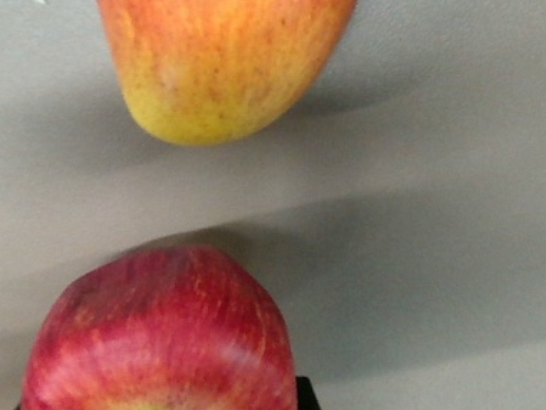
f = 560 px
**Question:** depth of the table located at (x=519, y=129)
a. 16.9 cm
b. 9.4 cm
**Answer:** a

**Question:** Report the depth value at pixel (x=291, y=79).
a. 11.8 cm
b. 19.6 cm
**Answer:** a

**Question:** What depth would a depth sensor at the camera report for pixel (x=485, y=182)?
a. 5.2 cm
b. 17.4 cm
c. 9.5 cm
**Answer:** b

**Question:** For this photo, is pixel (x=333, y=402) or pixel (x=174, y=195) closer to the camera?
a. pixel (x=174, y=195)
b. pixel (x=333, y=402)
**Answer:** a

**Question:** In this photo, does pixel (x=70, y=296) lie less than 5.4 cm from the point the shot was taken from?
a. Yes
b. No
**Answer:** b

**Question:** What depth would a depth sensor at the camera report for pixel (x=17, y=390)?
a. 35.3 cm
b. 10.2 cm
c. 19.0 cm
**Answer:** c

**Question:** How far from the table located at (x=519, y=129) is pixel (x=70, y=296)?
a. 6.8 cm
b. 13.4 cm
**Answer:** b

**Question:** need distance pixel (x=174, y=195) to pixel (x=485, y=182)
a. 16.0 cm
b. 9.4 cm
**Answer:** b

